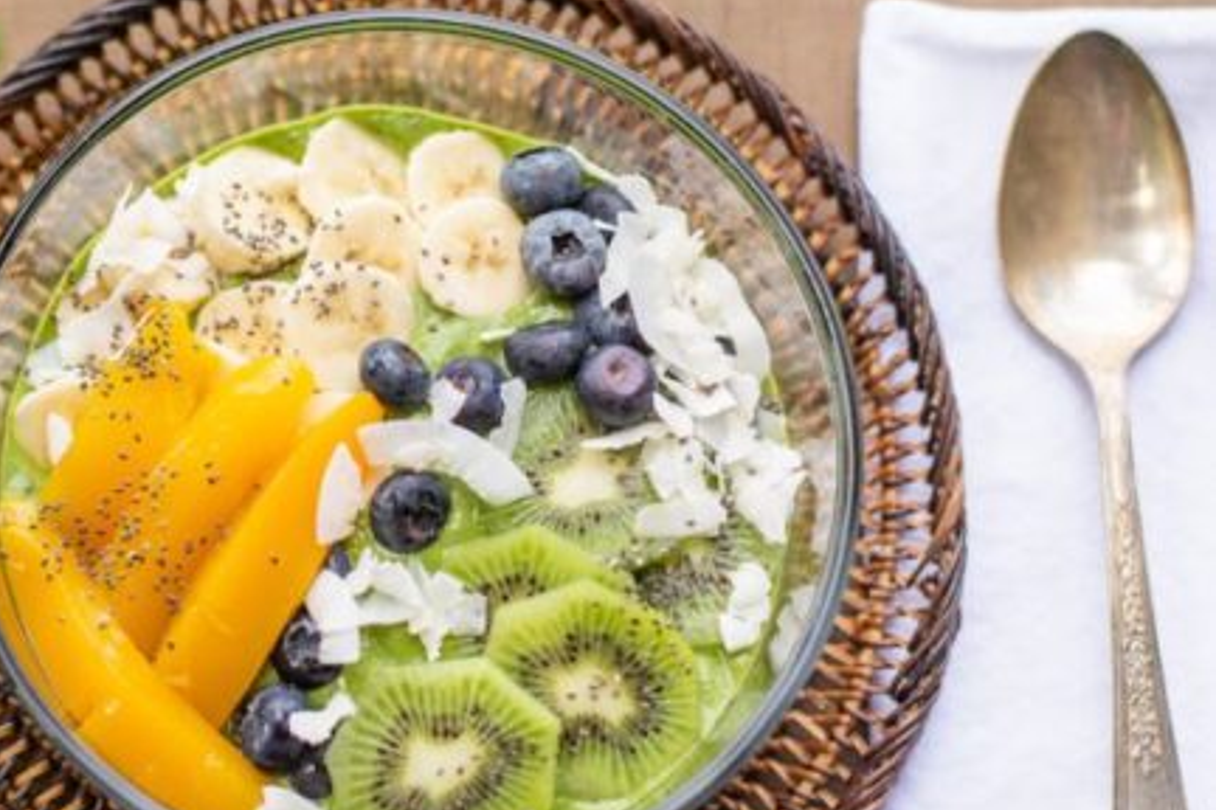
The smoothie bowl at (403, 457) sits 60.9 centimetres from the camera.
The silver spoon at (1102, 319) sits 64.4 centimetres from the camera.
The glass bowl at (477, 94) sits 65.1 centimetres from the camera.
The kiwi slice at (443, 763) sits 60.2 centimetres from the camera.
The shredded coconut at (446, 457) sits 61.2 centimetres from the camera.
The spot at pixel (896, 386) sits 63.2 centimetres from the camera.
